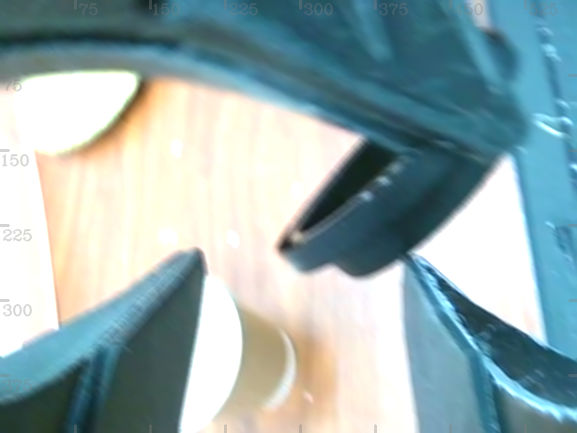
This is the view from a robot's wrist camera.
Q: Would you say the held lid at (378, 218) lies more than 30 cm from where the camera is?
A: no
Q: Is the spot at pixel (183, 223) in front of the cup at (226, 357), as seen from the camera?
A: no
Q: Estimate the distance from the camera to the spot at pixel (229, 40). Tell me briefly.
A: It's roughly 11.4 cm from the lens.
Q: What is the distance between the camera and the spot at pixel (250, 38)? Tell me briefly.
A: Depth: 11.2 cm.
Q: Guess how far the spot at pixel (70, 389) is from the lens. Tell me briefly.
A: Around 7.7 cm.
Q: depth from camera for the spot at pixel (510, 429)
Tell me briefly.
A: It's roughly 6.4 cm from the lens.
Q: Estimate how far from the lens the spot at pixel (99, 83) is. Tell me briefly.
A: About 62.0 cm from the camera.
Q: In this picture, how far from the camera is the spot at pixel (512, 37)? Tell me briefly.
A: The camera is 41.4 cm from the spot at pixel (512, 37).
